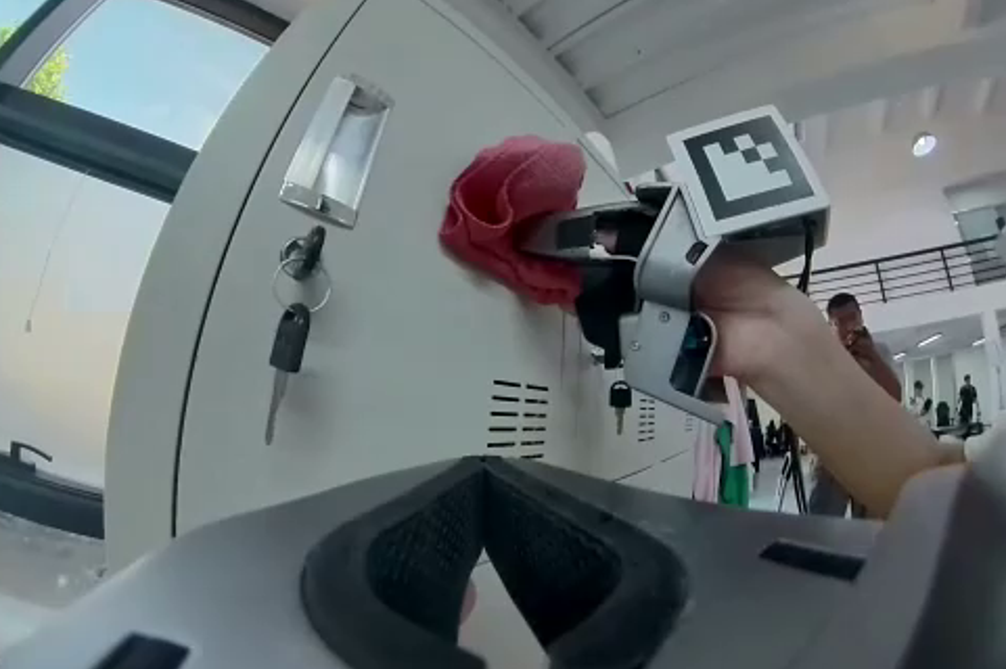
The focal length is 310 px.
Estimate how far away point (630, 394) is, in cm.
29.1
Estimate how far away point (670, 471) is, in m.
0.483
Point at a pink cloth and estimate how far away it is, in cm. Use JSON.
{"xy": [523, 178], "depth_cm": 18.6}
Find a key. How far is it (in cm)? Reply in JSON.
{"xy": [291, 335], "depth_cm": 10.7}
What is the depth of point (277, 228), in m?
0.139
